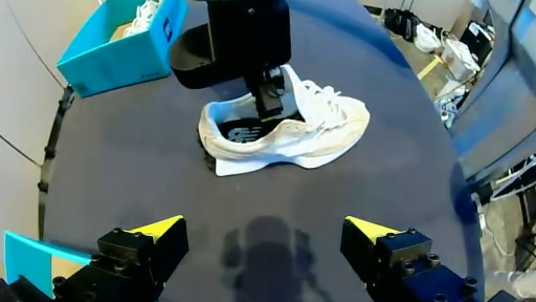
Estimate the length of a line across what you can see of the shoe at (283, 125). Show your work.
Real size: about 23.0 cm
Opposite edges: (212, 162), (341, 96)
Apparent size = sqrt((341 - 212)^2 + (162 - 96)^2) = 145 px
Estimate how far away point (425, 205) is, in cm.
32.1
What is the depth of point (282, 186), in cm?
35.2
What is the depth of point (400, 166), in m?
0.362
